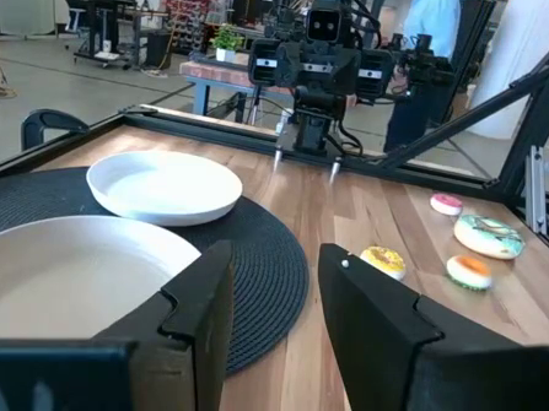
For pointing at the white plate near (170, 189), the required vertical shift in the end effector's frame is down.
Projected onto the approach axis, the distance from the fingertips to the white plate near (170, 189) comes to 41.0 cm.
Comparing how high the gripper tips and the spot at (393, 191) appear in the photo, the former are lower.
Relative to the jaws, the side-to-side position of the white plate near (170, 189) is 11.8 cm left.
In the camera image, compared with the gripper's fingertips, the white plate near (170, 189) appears higher.
